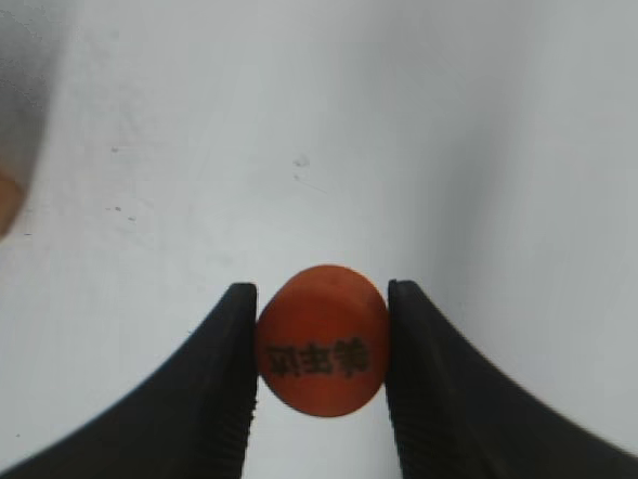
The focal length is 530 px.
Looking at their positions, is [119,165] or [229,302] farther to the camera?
[119,165]

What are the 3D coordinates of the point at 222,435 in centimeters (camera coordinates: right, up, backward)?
(-1.4, -2.9, -8.2)

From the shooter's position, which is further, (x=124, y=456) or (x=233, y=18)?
(x=233, y=18)

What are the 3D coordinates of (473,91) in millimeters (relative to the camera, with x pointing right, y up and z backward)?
(91, 87, -307)

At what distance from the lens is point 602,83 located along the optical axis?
11.98 inches

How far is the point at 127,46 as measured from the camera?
1.014ft

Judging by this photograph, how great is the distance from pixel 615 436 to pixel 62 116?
1.254ft

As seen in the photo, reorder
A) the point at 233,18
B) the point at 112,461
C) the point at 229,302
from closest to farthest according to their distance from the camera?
the point at 112,461
the point at 229,302
the point at 233,18

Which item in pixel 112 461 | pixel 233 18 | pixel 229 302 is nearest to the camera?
pixel 112 461

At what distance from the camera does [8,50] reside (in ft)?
1.020

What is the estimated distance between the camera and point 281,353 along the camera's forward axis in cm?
10.8

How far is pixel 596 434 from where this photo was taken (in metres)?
0.328

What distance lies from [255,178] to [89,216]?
10.1 cm

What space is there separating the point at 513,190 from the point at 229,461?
0.876 feet

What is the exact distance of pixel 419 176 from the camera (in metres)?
0.313

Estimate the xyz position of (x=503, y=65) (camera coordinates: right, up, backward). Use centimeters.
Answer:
(10.7, 10.1, -30.5)

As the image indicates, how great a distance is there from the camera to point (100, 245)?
1.057 feet

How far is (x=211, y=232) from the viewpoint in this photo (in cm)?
32.0

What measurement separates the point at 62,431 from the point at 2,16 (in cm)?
24.9

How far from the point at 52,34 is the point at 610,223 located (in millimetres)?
345

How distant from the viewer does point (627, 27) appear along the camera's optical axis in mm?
301

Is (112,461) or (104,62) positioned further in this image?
(104,62)

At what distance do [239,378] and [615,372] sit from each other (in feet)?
0.991
